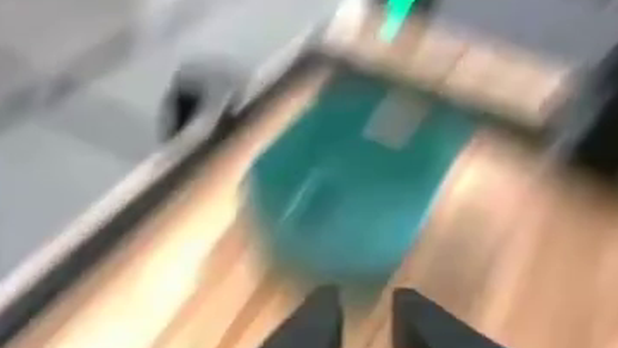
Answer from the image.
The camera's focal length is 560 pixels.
[request] Which of the spot at pixel <219, 50> and the spot at pixel <264, 252> is at the front, depth-wise?
[reply] It's the spot at pixel <264, 252>.
[request] How far into the scene is the spot at pixel <333, 97>, counting from the camera?
[reply] Maybe 21.8 inches.
[request] Camera-to-spot at pixel <107, 6> range?
[reply] Approximately 110.9 inches.
[request] distance camera the spot at pixel <131, 12>
[reply] 109.4 inches.
[request] Estimate depth: the spot at pixel <419, 314>.
[reply] About 3.4 inches from the camera.
[request] the depth at the spot at pixel <152, 183>?
[reply] Maybe 21.2 inches.
[request] Give an estimate of the distance between the spot at pixel <264, 252> and the spot at pixel <131, 12>.
[reply] Best guess: 102.6 inches.
[request] What's the spatial distance between the spot at pixel <152, 183> and the spot at pixel <333, 97>?
[reply] That's roughly 7.6 inches.
